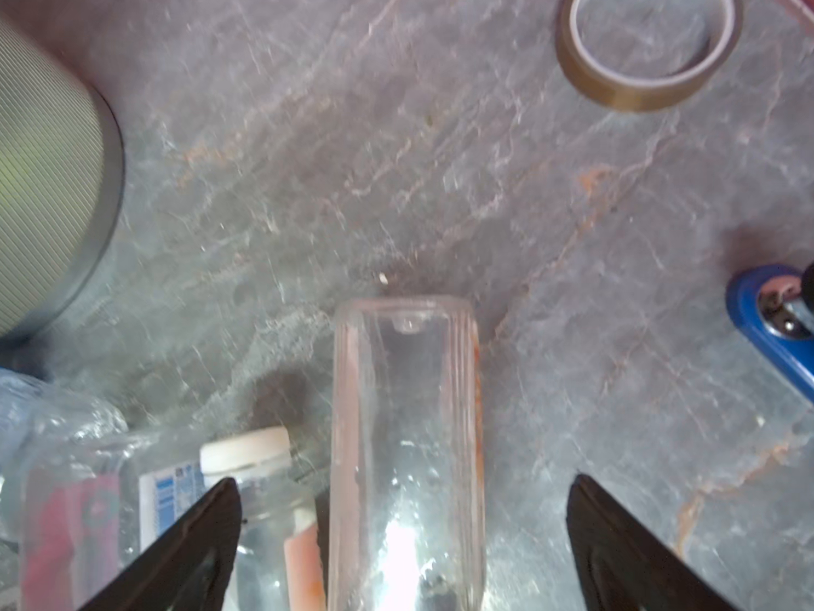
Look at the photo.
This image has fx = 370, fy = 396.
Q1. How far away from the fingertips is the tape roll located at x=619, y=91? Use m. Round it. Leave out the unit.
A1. 0.22

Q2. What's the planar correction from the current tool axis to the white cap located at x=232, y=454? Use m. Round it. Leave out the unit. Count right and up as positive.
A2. [-0.07, -0.05]

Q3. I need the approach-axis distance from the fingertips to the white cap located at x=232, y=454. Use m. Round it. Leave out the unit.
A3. 0.05

